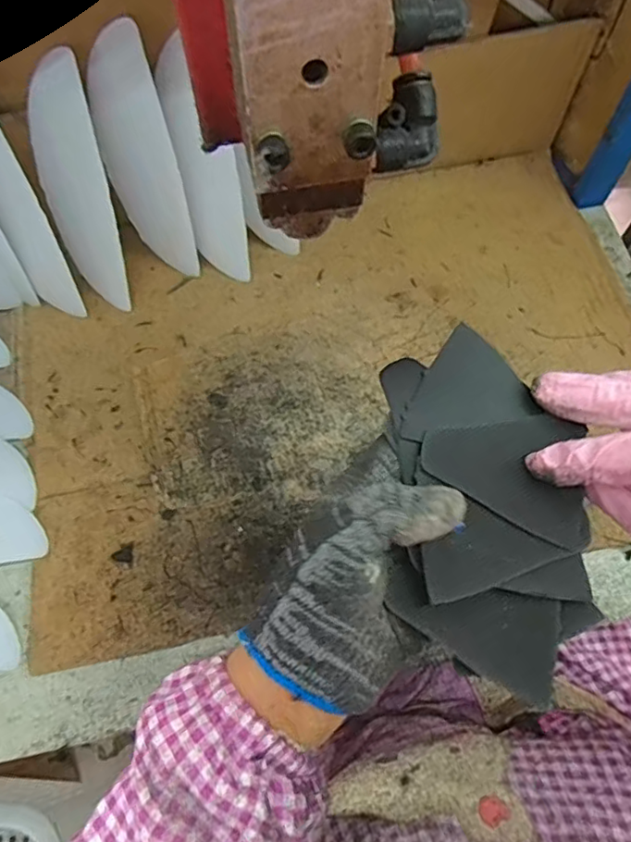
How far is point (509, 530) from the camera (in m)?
0.255
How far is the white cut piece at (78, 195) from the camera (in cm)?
48.2
